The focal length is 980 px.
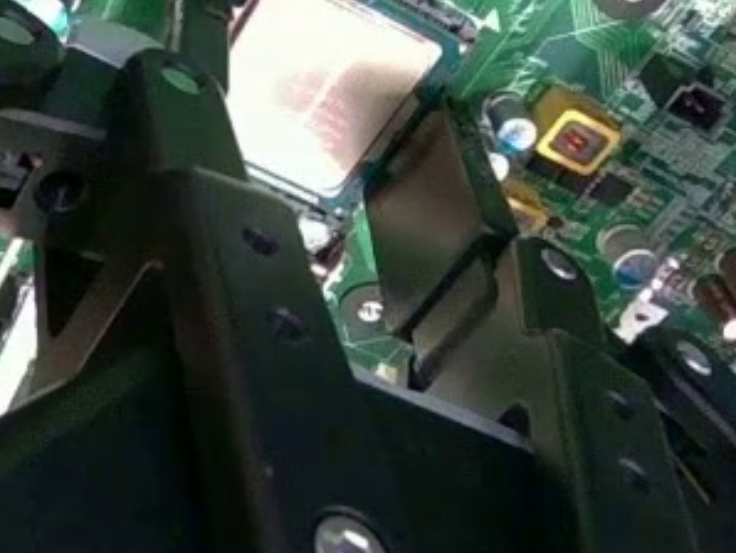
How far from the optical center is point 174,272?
0.083 m

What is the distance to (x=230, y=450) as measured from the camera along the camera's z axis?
70mm

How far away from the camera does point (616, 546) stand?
84mm

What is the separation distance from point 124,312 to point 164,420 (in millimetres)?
19

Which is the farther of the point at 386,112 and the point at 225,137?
the point at 386,112

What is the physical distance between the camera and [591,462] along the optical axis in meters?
0.092

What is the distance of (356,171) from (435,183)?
21mm

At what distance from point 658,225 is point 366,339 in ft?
0.187

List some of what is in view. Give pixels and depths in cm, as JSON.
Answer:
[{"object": "cpu chip", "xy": [329, 75], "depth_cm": 14.6}]

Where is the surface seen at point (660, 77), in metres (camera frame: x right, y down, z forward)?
(0.045, -0.031, 0.156)

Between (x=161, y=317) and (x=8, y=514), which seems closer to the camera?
(x=8, y=514)

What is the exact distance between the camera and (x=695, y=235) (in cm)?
18.4

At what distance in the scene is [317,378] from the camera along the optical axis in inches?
3.08

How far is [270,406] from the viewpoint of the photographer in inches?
2.86

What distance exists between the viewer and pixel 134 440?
7.1 centimetres

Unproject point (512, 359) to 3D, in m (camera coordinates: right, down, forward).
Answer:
(0.015, 0.009, 0.112)

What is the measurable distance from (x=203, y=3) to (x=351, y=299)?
7.2 centimetres

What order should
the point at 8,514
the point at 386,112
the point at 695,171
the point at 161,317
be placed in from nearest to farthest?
the point at 8,514
the point at 161,317
the point at 386,112
the point at 695,171
